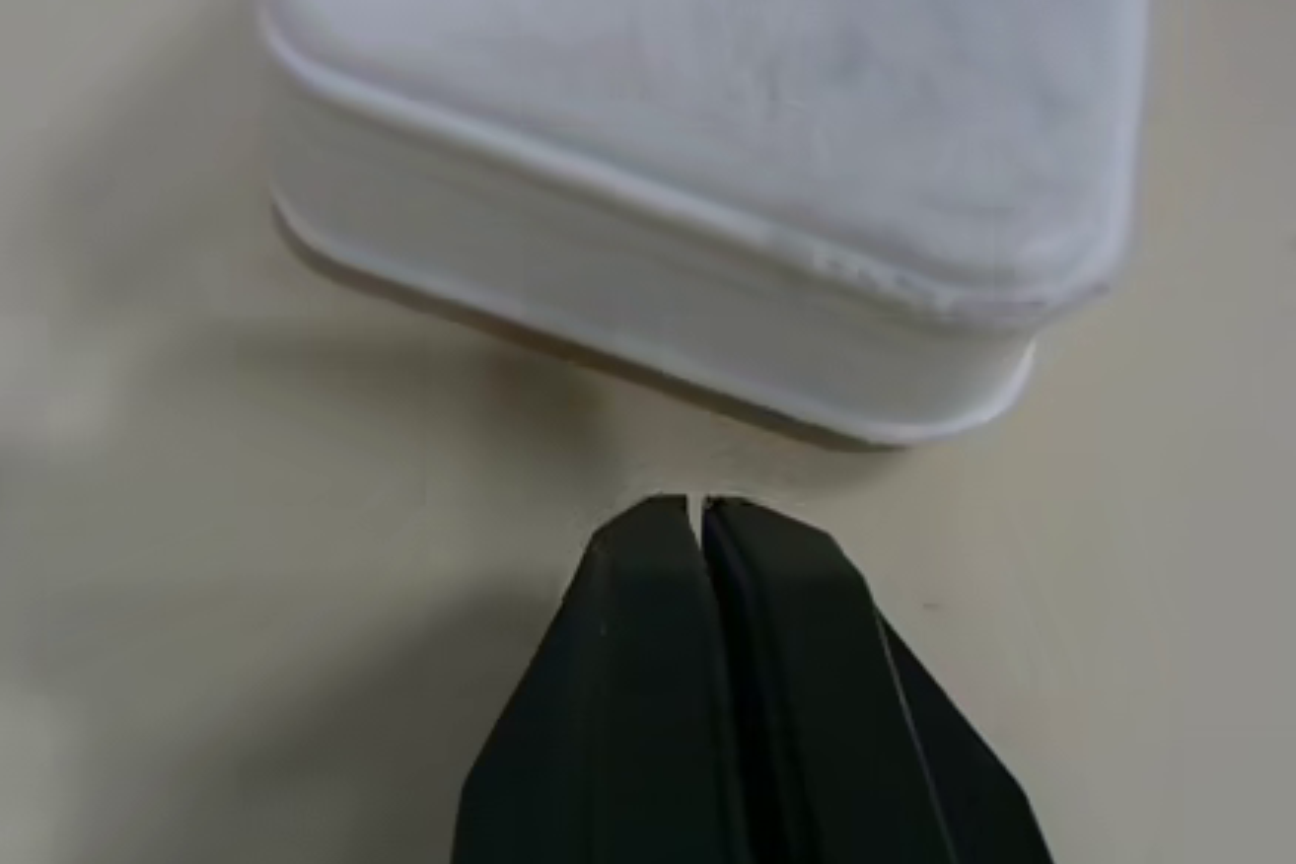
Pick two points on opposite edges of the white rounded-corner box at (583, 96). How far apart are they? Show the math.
Actual size ≈ 7.7 cm
Edges: (276, 96), (1140, 96)
Size in the image = 1140 - 276 = 864 px
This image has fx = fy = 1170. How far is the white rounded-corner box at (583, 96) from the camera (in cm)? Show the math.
Distance from the camera = focal length × actual size / size in the image = 1170 × 7.7 / 864 = 10.4 cm
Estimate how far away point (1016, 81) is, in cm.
10.2
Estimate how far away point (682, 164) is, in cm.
9.4
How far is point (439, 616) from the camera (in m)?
0.104
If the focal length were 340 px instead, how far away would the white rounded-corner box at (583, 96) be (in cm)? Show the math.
Distance from the camera = focal length × actual size / size in the image = 340 × 7.7 / 864 = 3.0 cm
